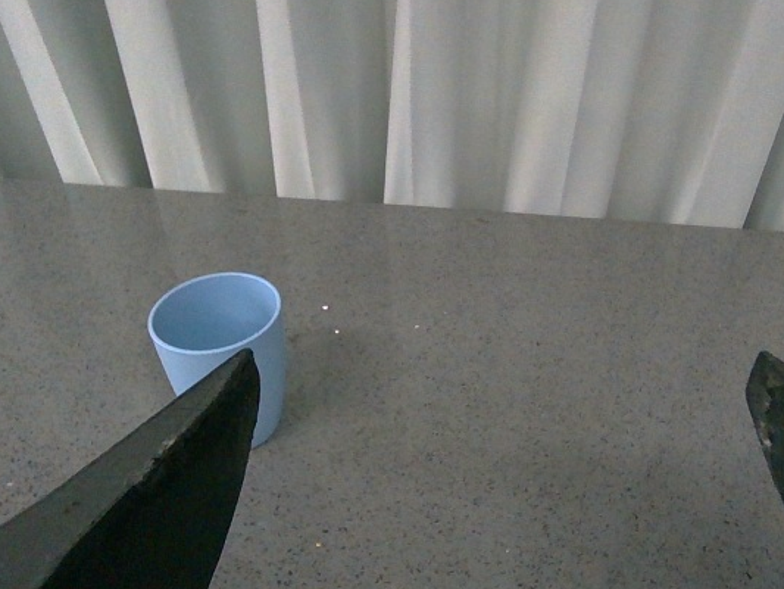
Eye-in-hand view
How far should the end effector advance along its axis to be level with the blue cup in centimetres? Reply in plain English.
The axial distance from the jaws to the blue cup is 24.4 cm.
Quick one: is the blue cup leftward of the tool tip?
Yes.
